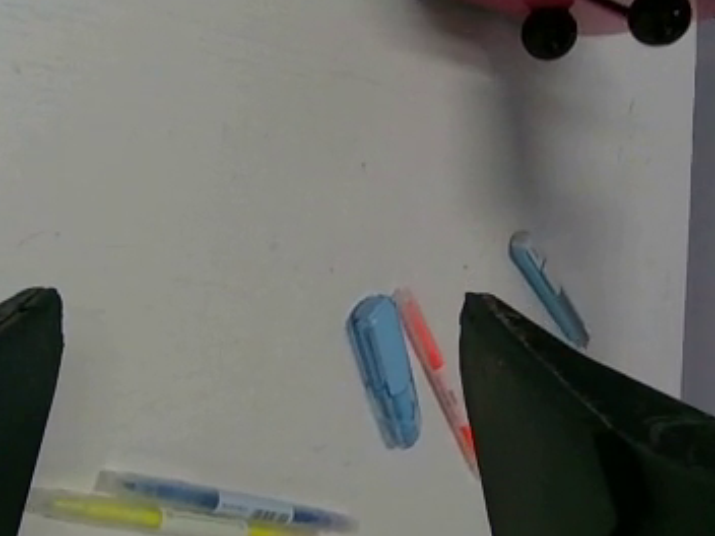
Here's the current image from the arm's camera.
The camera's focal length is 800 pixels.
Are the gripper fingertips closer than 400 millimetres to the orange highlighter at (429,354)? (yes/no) Yes
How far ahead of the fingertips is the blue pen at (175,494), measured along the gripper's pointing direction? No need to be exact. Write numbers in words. Thirty millimetres
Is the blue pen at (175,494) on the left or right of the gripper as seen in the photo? Left
